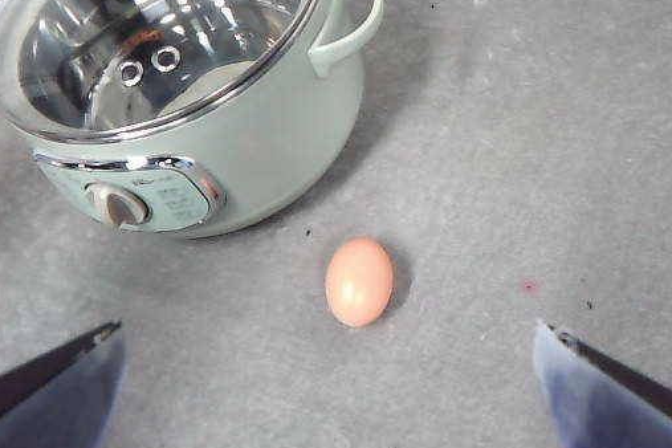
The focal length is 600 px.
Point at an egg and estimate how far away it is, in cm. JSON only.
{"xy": [358, 276], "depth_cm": 37.2}
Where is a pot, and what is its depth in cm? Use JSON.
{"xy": [182, 90], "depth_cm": 49.5}
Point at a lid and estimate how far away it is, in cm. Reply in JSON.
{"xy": [114, 55], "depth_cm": 47.4}
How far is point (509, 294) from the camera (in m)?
0.38
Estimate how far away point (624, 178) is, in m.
0.41
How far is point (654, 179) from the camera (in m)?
0.40
